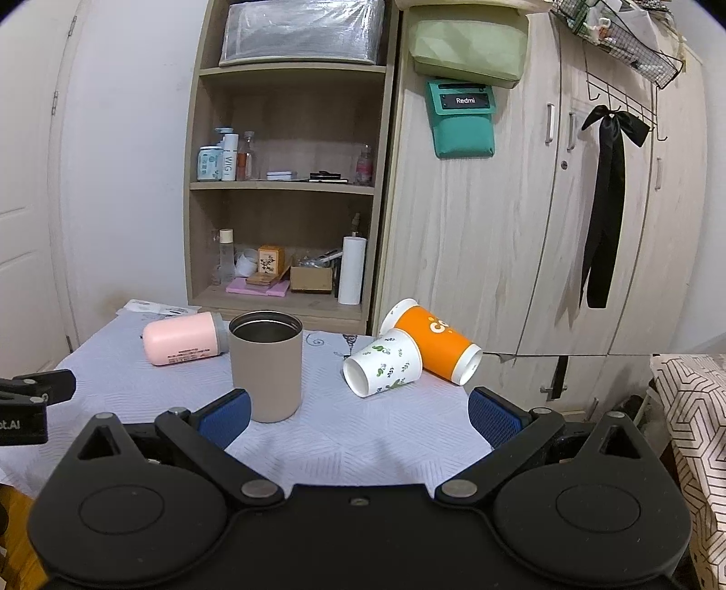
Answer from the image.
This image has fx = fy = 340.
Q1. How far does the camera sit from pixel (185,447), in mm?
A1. Approx. 67 mm.

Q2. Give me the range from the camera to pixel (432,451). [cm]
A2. Approx. 32.0 cm.

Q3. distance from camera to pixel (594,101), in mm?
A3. Approx. 549 mm.

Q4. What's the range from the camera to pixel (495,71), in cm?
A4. Approx. 46.5 cm.

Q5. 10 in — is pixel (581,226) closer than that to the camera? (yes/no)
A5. No.

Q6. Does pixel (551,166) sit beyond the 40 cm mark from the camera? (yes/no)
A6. Yes.

